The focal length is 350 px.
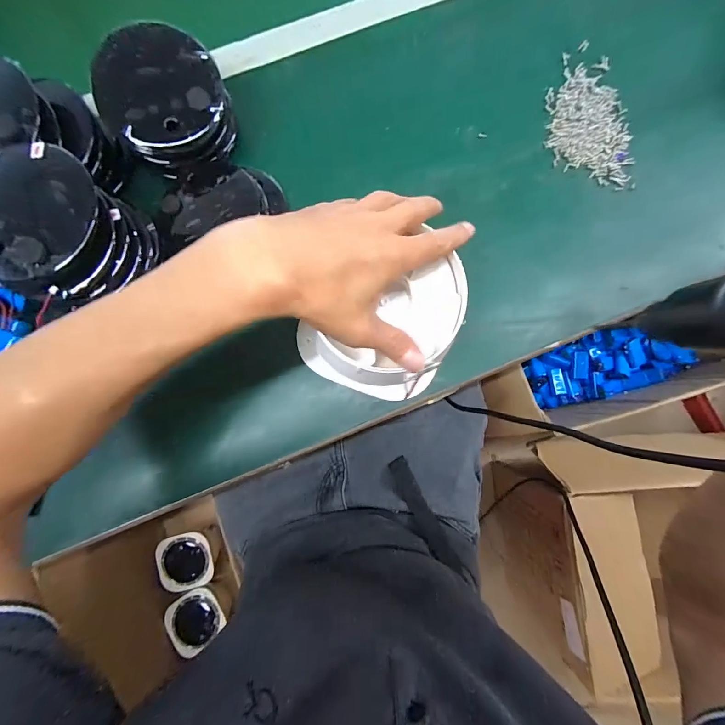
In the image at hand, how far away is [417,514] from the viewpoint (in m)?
0.469

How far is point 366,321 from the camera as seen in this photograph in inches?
8.21

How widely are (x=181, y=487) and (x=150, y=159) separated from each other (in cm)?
40.6

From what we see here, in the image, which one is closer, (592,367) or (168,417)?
(168,417)

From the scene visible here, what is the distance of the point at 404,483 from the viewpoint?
49.2 centimetres

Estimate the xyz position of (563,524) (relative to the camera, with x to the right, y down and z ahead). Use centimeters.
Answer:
(37.6, 30.3, 65.8)

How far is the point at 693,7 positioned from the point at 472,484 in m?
0.619

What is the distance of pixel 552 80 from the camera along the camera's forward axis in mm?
379

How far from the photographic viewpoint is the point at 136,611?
86.6 centimetres

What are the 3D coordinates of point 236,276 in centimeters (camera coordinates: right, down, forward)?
(-6.2, -4.2, 17.2)

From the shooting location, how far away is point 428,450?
1.669ft

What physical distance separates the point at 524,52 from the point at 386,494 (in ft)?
1.786

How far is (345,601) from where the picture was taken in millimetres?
425

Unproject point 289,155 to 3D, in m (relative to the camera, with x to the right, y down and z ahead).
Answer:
(-0.077, -0.216, 0.368)

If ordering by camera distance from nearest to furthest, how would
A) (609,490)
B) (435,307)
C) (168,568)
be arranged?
(435,307)
(609,490)
(168,568)

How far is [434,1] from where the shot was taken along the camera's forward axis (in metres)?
0.379

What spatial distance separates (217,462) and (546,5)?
70.3 centimetres

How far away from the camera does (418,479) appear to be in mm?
496

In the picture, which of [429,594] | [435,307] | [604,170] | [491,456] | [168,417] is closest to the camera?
[435,307]

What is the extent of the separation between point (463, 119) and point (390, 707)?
62.2 centimetres

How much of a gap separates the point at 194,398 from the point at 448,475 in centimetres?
37.7

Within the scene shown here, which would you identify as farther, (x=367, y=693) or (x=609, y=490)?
(x=609, y=490)

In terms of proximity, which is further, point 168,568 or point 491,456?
point 491,456
